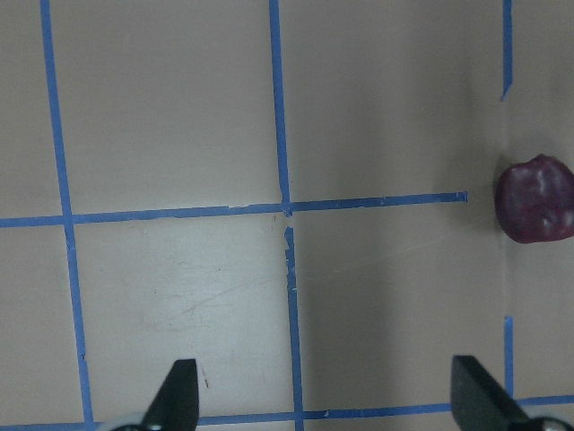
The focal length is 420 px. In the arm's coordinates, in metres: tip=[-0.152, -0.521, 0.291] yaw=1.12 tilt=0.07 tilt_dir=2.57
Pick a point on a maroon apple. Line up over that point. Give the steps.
Maroon apple: pixel (534, 189)
Spot straight below the gripper: (301, 256)
Error right in the picture ~ 0.226 m
Error up in the picture ~ 0.067 m
Picture right, in the arm's axes = (cos(yaw), sin(yaw)) = (cos(1.12), sin(1.12)) = (0.436, 0.900)
Picture up, in the arm's axes = (-sin(yaw), cos(yaw)) = (-0.900, 0.436)
Move = error right * picture right + error up * picture up = 0.226 * (0.436, 0.900) + 0.067 * (-0.900, 0.436) = (0.038, 0.233) m
Target = tip + move = (-0.152, -0.521) + (0.038, 0.233) = (-0.114, -0.288) m
Distance to move = sqrt(0.038**2 + 0.233**2) = 0.236 m
Already lined up (within 0.02 m)? 0.236 >= 0.02, so no
